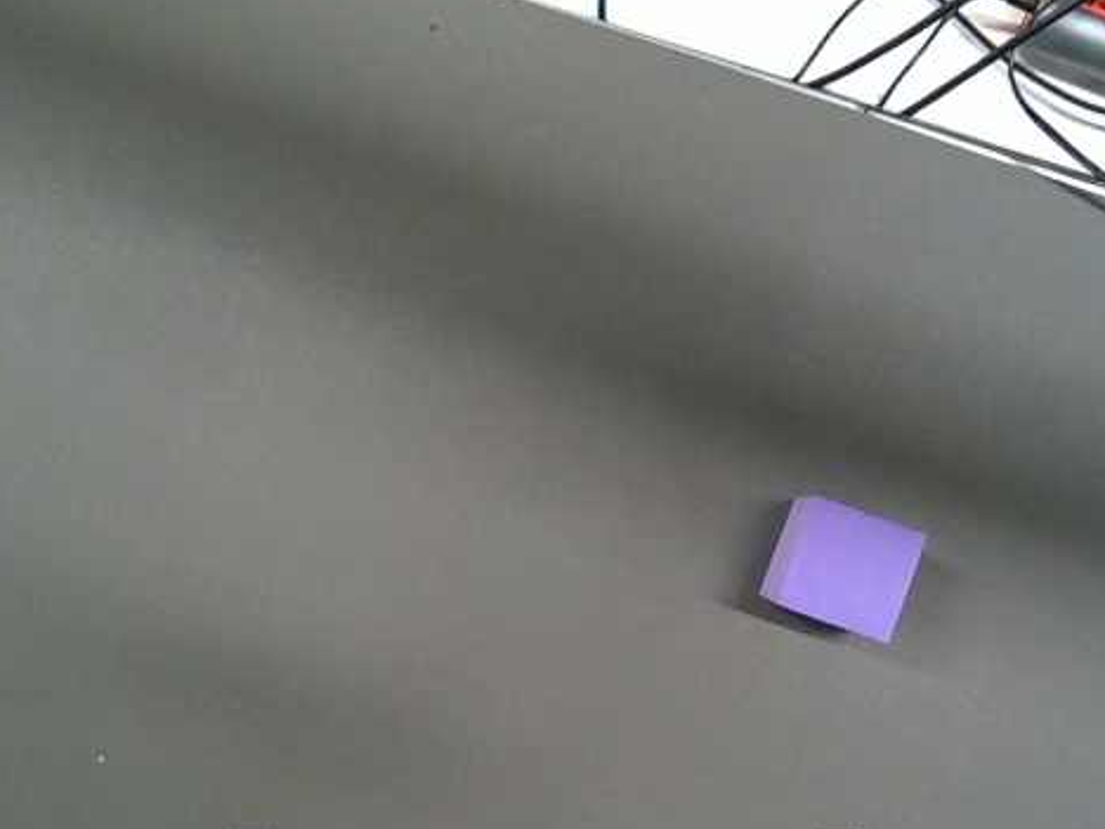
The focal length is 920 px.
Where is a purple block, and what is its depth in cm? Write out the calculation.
Pixel: (846, 563)
Edges: (823, 622), (862, 513)
Span in pixels = sqrt((862 - 823)**2 + (622 - 513)**2) = 116 px
Real span ~ 5.9 cm
Distance from the camera = focal length * real span / span in pixels = 920 * 5.9 / 116 = 46.8 cm
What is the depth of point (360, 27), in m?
0.54
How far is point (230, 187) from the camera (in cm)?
54.1
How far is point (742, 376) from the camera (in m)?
0.53
